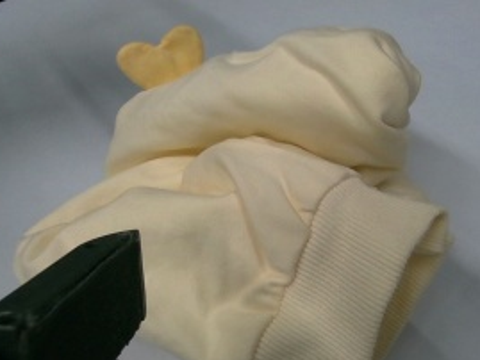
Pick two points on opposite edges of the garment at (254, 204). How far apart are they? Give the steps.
Actual size ≈ 13.4 cm
Edge pixels: (178, 354), (343, 30)
Size in pixels = √((343 − 178)² + (354 − 30)²) = 364 px
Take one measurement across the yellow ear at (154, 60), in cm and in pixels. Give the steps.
Actual size ≈ 4.5 cm
Edge pixels: (123, 72), (202, 44)
Size in pixels = √((202 − 123)² + (72 − 44)²) = 84 px
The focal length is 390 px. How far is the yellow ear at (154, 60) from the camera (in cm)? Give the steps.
Distance from the camera = focal length × actual size ÷ size in pixels = 390 × 4.5 ÷ 84 = 20.9 cm
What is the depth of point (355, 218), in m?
0.128
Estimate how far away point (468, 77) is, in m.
0.249
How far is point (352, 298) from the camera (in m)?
0.122
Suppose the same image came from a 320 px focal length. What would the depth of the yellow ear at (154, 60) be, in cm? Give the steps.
Distance from the camera = focal length × actual size ÷ size in pixels = 320 × 4.5 ÷ 84 = 17.1 cm
